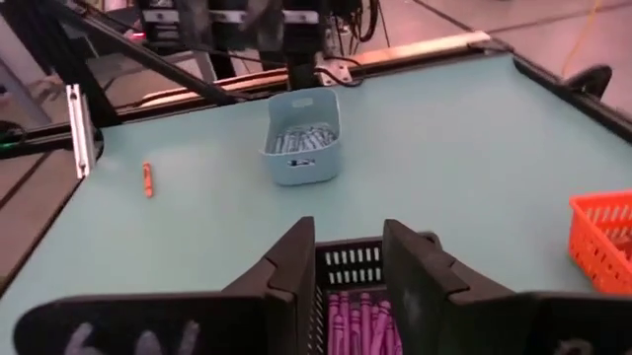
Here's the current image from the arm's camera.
How far must I translate sideways so my jaws align with the pale blue bin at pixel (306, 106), in inches?
Answer:
left: 1.3 inches
Q: lateral offset of the crayon at pixel (365, 297) from the end effector's fingertips. (Unit: inches)
Answer:
right: 1.1 inches
Relative to the claw's center line in the wrist camera, how far up or down is the crayon at pixel (365, 297), in inches?
Answer:
down: 5.3 inches
